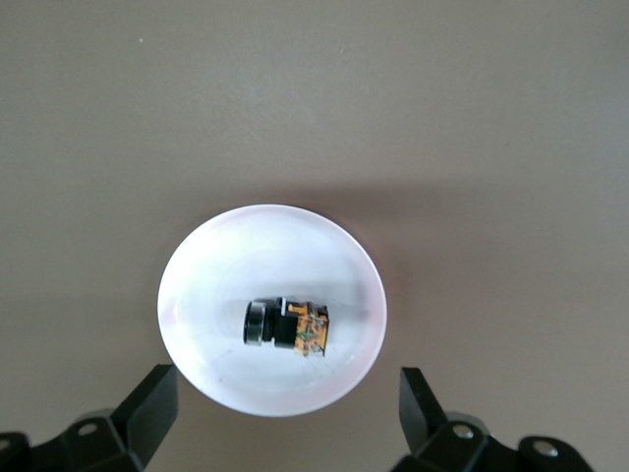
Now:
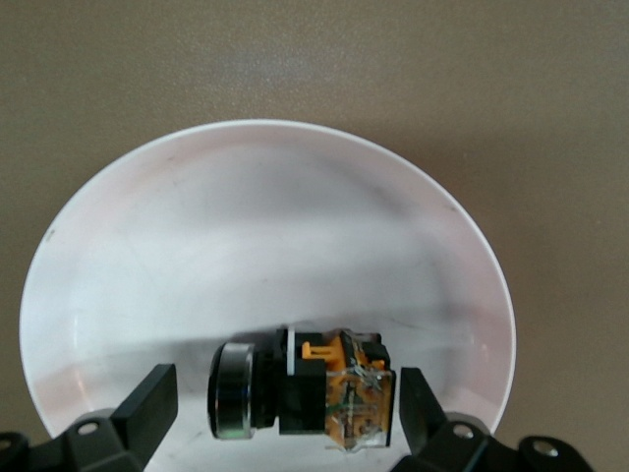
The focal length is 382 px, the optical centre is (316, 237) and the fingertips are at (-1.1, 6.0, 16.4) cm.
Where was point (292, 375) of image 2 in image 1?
[283, 316]
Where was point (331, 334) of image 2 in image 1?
[303, 303]
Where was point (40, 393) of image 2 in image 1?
[161, 318]
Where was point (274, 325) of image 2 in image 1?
[275, 296]
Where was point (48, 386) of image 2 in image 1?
[164, 316]
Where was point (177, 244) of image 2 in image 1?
[234, 252]
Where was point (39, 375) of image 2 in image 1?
[162, 311]
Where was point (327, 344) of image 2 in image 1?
[300, 306]
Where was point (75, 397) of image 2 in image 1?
[173, 322]
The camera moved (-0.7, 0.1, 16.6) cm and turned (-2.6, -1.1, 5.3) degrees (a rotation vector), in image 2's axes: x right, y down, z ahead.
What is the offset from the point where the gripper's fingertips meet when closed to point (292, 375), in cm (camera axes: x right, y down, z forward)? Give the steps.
Match in image 1: (283, 316)
Lens distortion: small
With the camera's turn undone = (283, 316) rotated by (2.6, 1.1, -5.3) degrees = (297, 300)
Shift in y = 300 - 375 = -75 px
Pixels from centre = 300 - 237 = 63 px
Depth = (focal length · move down - pixels from centre · move ahead) / shift = (382 · 0.1 - 63 · 16.6) / (-75) = (38.2 - 1045.8) / (-75) = -1007.6 / (-75) = 13.4 cm
Right of the camera = (x - centre x) · depth / focal length = (292 - 316) · 13.4 / 382 = -0.8 cm
Down from the camera = (y - centre y) · depth / focal length = (375 - 237) · 13.4 / 382 = 4.8 cm
From the fingertips = (right, down, depth) - fingertips = (-0.8, 4.8, 13.4) - (-1.1, 6.0, 16.4) = (0.3, -1.2, -3.0) cm
Would closing now pinch that exact spot? maybe
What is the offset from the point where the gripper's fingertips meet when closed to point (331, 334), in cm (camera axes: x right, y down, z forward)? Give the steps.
Match in image 1: (303, 303)
Lens distortion: small
With the camera's turn undone = (303, 303) rotated by (2.6, 1.1, -5.3) degrees = (316, 286)
Shift in y = 286 - 334 = -48 px
Pixels from centre = 286 - 237 = 49 px
Depth = (focal length · move down - pixels from centre · move ahead) / shift = (382 · 0.1 - 49 · 16.6) / (-48) = (38.2 - 813.4) / (-48) = -775.2 / (-48) = 16.2 cm
Right of the camera = (x - centre x) · depth / focal length = (331 - 316) · 16.2 / 382 = 0.6 cm
Down from the camera = (y - centre y) · depth / focal length = (334 - 237) · 16.2 / 382 = 4.1 cm
From the fingertips = (right, down, depth) - fingertips = (0.6, 4.1, 16.2) - (-1.1, 6.0, 16.4) = (1.7, -1.9, -0.2) cm
Would closing now pinch that exact spot? no
